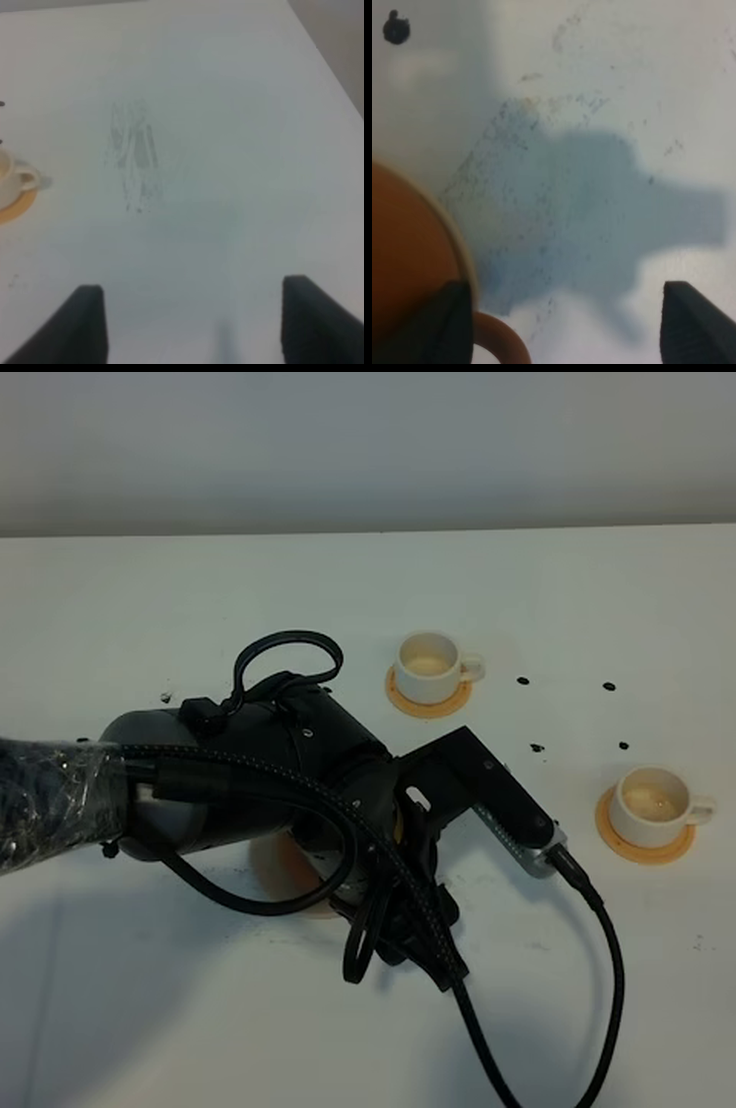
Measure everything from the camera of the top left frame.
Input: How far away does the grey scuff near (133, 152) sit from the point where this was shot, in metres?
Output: 0.364 metres
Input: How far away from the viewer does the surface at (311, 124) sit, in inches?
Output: 15.5 inches
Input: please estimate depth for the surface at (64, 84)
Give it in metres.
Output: 0.431 metres
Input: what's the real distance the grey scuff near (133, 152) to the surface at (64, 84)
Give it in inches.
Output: 5.5 inches
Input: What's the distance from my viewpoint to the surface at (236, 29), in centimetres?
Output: 51.5 centimetres
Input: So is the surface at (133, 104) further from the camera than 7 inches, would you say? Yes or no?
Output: Yes
